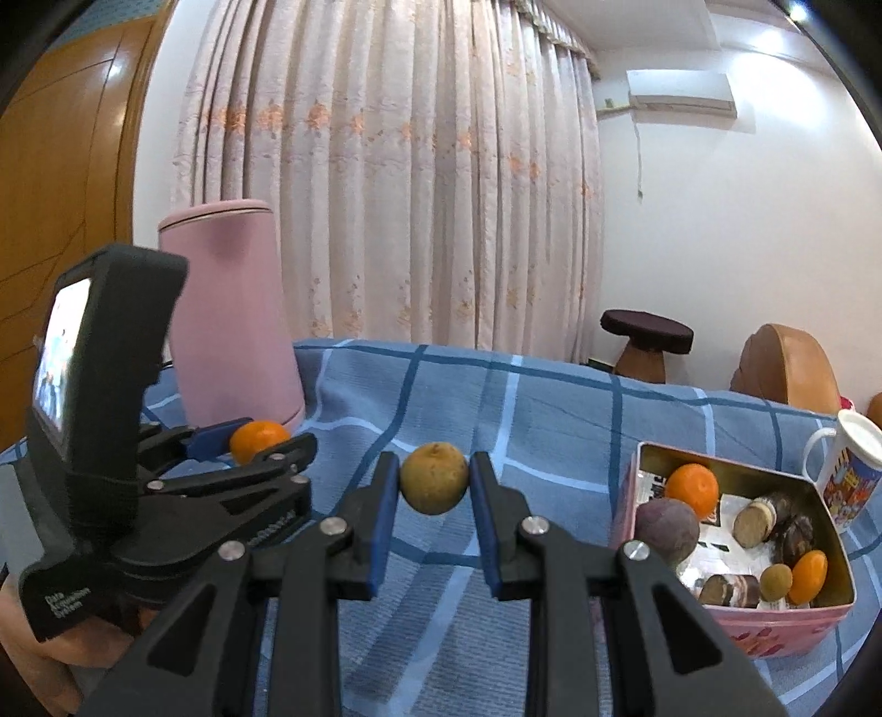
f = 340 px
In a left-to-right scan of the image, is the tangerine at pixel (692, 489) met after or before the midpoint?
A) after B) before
A) after
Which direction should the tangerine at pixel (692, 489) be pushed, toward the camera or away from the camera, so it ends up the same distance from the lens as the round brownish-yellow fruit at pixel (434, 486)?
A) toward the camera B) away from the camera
A) toward the camera
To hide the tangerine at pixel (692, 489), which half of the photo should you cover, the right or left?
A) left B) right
B) right
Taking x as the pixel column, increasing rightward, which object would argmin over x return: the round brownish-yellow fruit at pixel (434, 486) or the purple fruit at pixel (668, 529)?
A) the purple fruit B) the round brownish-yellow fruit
B) the round brownish-yellow fruit
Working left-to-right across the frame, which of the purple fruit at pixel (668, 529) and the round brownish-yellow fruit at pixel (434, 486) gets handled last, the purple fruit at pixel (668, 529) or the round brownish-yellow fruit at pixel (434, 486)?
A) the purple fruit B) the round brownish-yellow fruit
A) the purple fruit
